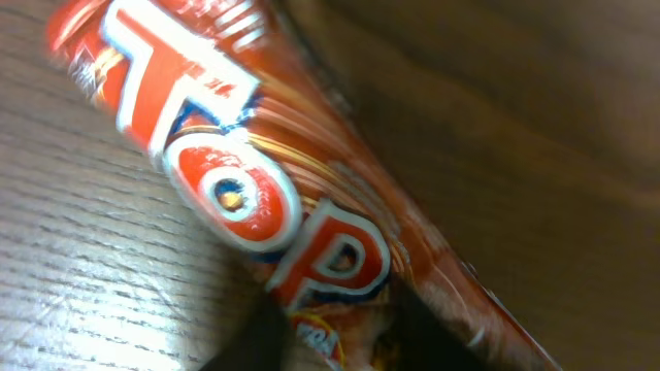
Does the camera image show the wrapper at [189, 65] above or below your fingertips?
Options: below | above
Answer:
above
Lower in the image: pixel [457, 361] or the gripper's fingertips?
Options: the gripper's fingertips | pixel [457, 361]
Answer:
pixel [457, 361]
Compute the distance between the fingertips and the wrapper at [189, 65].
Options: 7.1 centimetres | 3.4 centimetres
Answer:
7.1 centimetres
